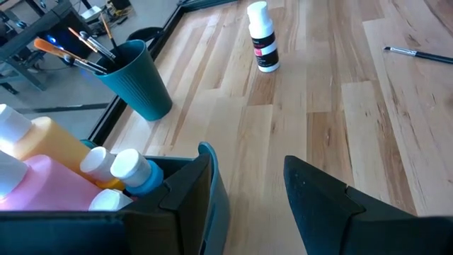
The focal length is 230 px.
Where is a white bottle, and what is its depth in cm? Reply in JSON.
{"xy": [260, 27], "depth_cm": 30.9}
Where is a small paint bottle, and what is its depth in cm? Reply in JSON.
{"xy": [137, 171], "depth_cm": 18.7}
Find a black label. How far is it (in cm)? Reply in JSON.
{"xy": [262, 42], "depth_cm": 32.4}
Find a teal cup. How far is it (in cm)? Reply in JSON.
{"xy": [134, 81], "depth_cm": 31.0}
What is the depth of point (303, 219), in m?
0.084
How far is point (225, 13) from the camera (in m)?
0.555
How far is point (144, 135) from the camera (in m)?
0.363
